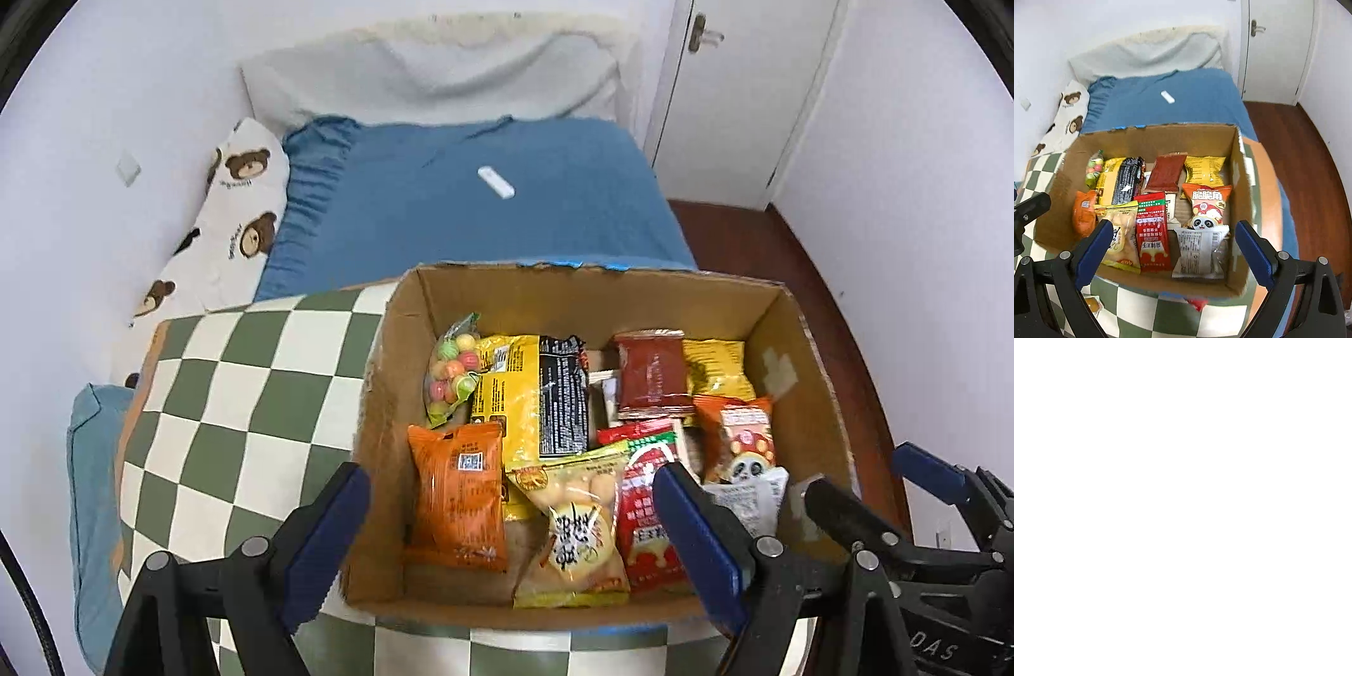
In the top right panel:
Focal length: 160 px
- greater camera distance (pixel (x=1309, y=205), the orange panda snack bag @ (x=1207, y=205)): Pixel (x=1309, y=205)
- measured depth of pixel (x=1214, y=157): 31.1cm
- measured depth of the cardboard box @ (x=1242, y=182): 21.6cm
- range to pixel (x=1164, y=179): 27.6cm
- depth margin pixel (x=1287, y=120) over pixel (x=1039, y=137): 63.7cm
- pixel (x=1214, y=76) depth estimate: 116.8cm
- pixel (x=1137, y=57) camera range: 114.8cm
